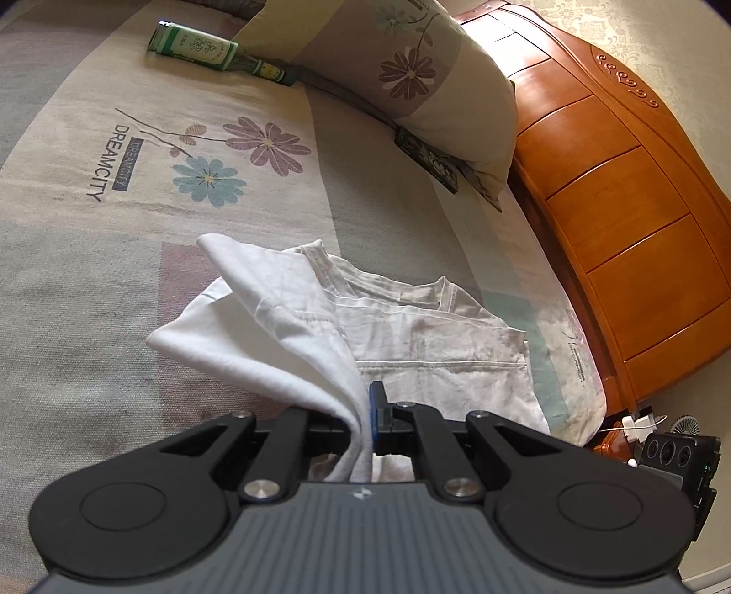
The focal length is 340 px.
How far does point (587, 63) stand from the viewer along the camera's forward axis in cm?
77.9

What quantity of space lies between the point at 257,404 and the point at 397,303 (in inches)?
7.48

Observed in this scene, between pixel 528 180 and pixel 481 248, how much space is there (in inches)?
21.34

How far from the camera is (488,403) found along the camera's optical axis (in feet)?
1.158

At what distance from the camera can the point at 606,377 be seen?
70.0 centimetres

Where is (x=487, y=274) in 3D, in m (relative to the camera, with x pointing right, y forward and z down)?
(0.203, 0.524, -0.054)

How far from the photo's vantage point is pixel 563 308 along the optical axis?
721 millimetres

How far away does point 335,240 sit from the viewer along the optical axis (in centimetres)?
34.3

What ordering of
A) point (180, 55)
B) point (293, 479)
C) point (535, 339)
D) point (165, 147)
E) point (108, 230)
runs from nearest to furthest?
point (293, 479) < point (108, 230) < point (165, 147) < point (180, 55) < point (535, 339)

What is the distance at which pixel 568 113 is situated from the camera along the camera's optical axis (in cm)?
82.5

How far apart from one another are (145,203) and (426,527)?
0.288 metres

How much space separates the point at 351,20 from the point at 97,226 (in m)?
0.485

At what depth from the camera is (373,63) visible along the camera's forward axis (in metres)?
0.462

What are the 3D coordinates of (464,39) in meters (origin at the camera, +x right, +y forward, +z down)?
(0.211, 0.510, -0.551)

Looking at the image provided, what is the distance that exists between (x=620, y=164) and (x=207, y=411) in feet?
3.633

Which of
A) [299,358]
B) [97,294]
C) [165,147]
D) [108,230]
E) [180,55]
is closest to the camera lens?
[299,358]

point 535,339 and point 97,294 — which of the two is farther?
point 535,339

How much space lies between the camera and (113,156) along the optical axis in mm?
220

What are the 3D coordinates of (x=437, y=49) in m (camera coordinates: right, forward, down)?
(0.137, 0.479, -0.474)

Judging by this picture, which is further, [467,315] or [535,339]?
[535,339]

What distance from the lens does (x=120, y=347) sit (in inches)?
6.83

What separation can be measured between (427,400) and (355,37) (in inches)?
21.28

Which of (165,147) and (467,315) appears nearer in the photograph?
(165,147)
